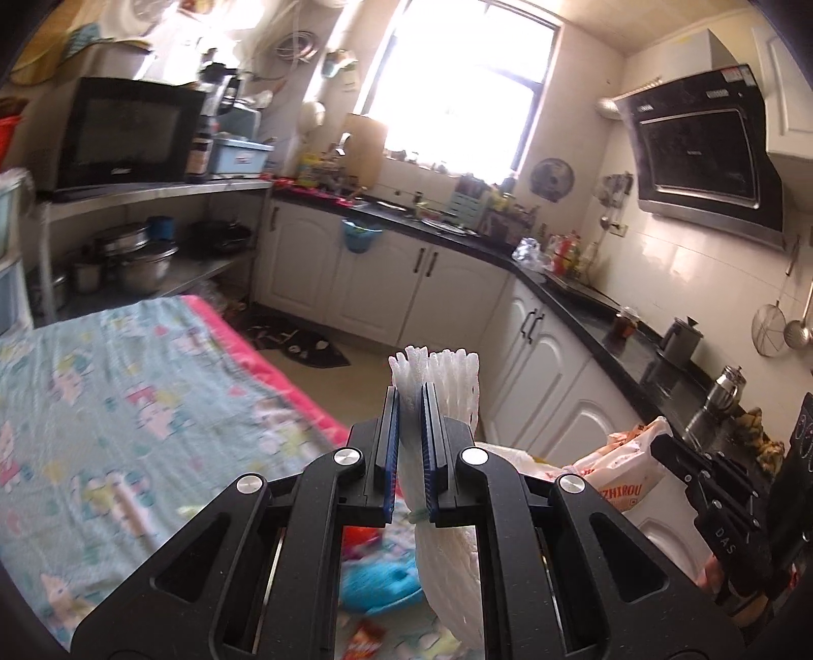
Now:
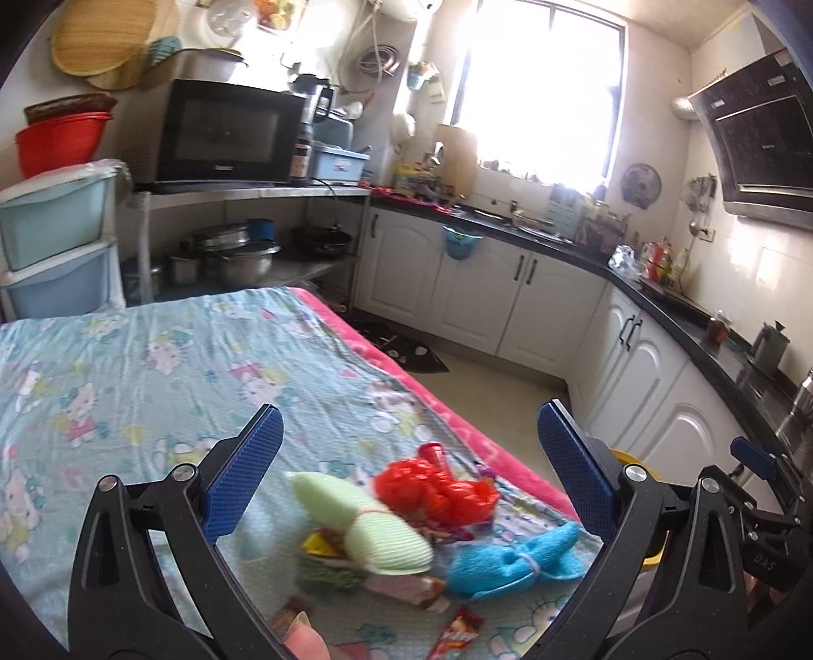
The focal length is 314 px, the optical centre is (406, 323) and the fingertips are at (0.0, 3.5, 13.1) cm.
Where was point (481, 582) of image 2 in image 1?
[372, 599]
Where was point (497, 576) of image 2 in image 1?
[386, 594]
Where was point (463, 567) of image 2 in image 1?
[353, 586]
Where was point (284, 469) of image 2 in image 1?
[183, 498]
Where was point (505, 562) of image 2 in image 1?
[395, 579]
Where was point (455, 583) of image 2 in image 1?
[348, 601]
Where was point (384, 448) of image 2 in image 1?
[271, 469]
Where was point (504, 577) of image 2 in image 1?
[393, 594]
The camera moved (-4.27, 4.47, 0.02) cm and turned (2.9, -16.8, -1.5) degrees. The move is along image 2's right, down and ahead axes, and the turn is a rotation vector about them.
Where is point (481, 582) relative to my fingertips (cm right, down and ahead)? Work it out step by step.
Match in image 1: (372, 599)
Lens distortion: too large to triangulate
Depth by eye ~ 18.8 cm
Right of the camera ~ 6.3 cm
Down from the camera ~ 21.6 cm
Offset = (right, down, depth) - fingertips = (6.3, 21.6, 18.8) - (0.0, 3.5, 13.1) = (6.3, 18.1, 5.7) cm
Would closing now pinch that exact spot? no
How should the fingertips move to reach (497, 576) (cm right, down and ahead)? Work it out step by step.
Match in image 1: (386, 594)
Lens distortion: too large to triangulate
Depth by eye ~ 19.1 cm
Right of the camera ~ 7.7 cm
Down from the camera ~ 21.3 cm
Offset = (right, down, depth) - fingertips = (7.7, 21.3, 19.1) - (0.0, 3.5, 13.1) = (7.7, 17.8, 6.0) cm
Would closing now pinch that exact spot? no
